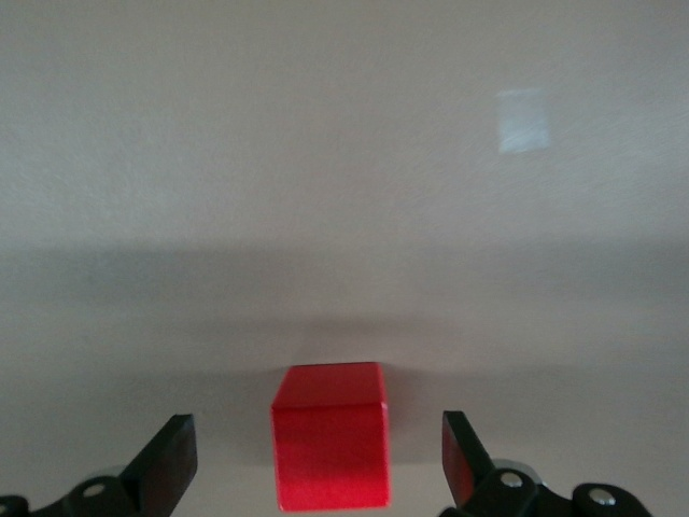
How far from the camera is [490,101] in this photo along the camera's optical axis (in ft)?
0.681

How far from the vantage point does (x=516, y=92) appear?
207 millimetres

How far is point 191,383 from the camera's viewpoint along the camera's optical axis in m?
0.225

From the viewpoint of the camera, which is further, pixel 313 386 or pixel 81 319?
pixel 81 319

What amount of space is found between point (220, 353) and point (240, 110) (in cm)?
12.7

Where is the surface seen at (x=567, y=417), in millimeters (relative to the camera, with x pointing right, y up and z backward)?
(119, -84, -225)

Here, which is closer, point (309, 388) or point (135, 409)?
point (309, 388)

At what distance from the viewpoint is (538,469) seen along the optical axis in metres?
0.228

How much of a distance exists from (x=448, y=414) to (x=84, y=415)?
7.87 inches

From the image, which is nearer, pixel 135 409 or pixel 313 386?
pixel 313 386

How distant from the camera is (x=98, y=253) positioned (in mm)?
218

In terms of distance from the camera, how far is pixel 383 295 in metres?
0.219

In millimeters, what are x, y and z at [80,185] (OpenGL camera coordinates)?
(-138, 40, -214)

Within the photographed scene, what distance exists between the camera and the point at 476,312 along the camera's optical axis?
0.219 meters

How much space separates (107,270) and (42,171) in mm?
60

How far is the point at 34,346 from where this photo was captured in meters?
0.223

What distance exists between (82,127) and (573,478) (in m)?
0.321

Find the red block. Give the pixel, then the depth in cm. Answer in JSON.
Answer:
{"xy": [329, 451], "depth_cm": 17.7}
